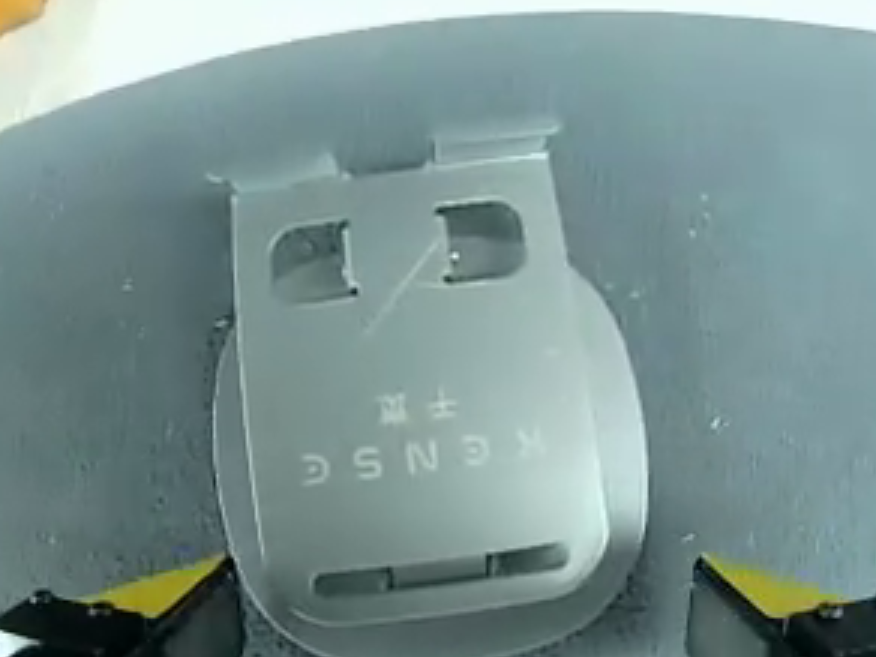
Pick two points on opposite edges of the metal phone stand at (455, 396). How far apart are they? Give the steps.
Physical size ≈ 8.7 cm
Edge pixels: (215, 456), (625, 354)
Apparent size = √((625 - 215)² + (456 - 354)²) = 422 px
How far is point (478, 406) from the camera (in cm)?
10.6
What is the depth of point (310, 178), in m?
0.112
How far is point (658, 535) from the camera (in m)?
0.122
